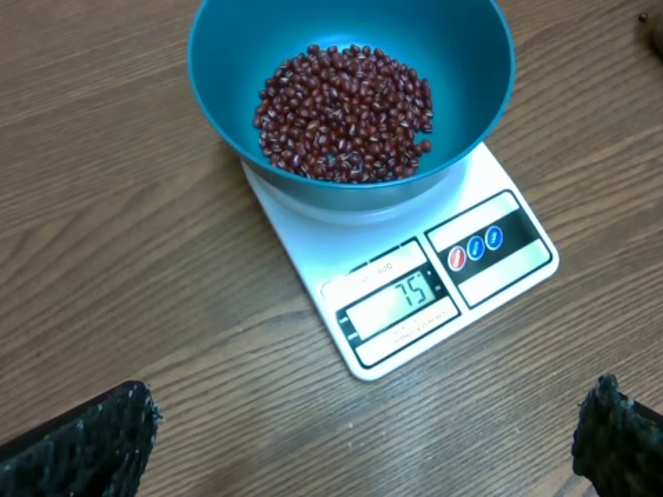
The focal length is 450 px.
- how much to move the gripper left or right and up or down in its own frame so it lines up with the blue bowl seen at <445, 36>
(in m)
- 0.044 metres to the right / 0.069 metres up
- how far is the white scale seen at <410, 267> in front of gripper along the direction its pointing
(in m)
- 0.171 metres
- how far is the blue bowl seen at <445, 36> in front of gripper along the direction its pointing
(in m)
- 0.238 metres
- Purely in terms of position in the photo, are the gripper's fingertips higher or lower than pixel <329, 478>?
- higher
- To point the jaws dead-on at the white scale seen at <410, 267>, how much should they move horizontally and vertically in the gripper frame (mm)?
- 22 millimetres to the right / 58 millimetres down
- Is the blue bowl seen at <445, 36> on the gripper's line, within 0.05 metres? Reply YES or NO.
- NO
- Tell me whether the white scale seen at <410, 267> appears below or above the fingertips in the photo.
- above
